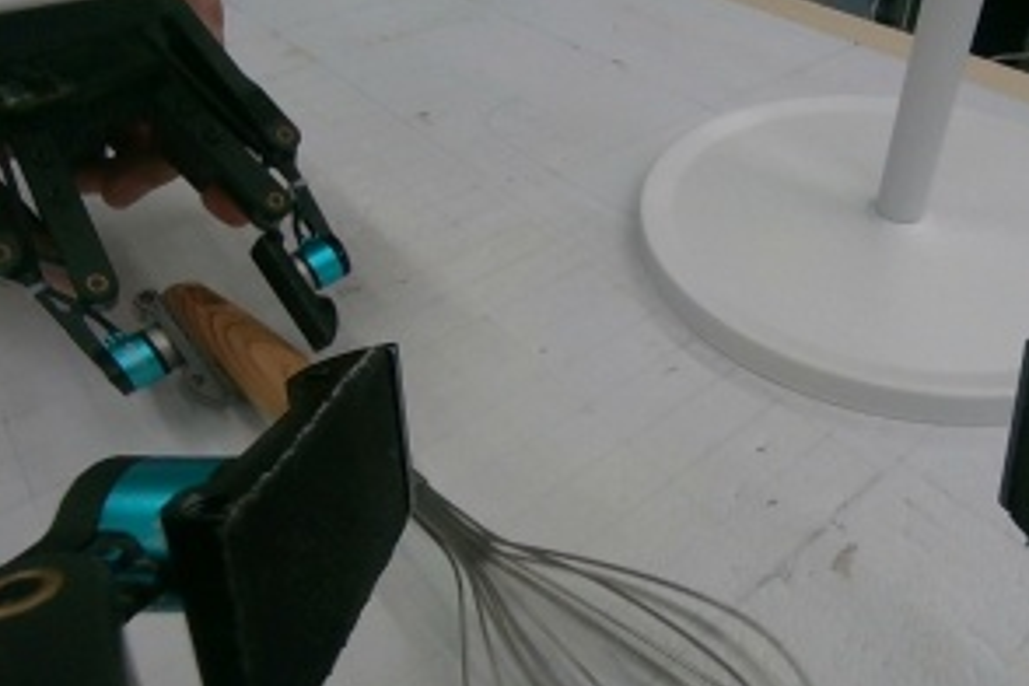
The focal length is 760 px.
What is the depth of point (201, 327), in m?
0.24
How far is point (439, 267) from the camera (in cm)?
29.5
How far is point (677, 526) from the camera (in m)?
0.21
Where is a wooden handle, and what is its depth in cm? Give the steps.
Pixel: (257, 358)
Endpoints: (215, 360), (257, 318)
Span in the image = √((257 − 215)² + (360 − 318)²) = 59 px
Actual span ≈ 1.8 cm
Depth = focal length × actual span ÷ span in the image = 760 × 1.8 ÷ 59 = 23.2 cm
